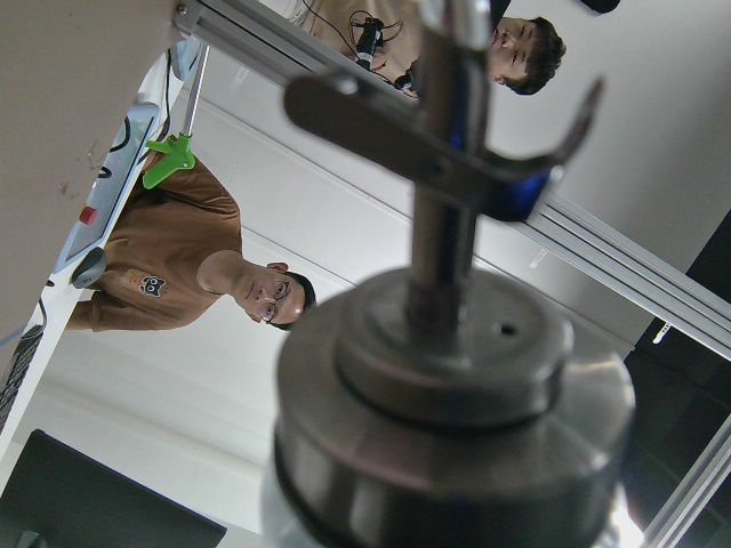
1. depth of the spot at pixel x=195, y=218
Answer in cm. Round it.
150 centimetres
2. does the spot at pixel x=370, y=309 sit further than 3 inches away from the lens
yes
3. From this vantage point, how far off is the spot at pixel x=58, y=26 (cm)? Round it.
34 centimetres
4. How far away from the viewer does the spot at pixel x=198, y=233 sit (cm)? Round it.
152 centimetres
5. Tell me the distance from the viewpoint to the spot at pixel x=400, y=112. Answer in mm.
127 millimetres
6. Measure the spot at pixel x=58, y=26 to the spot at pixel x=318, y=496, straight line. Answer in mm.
351 millimetres
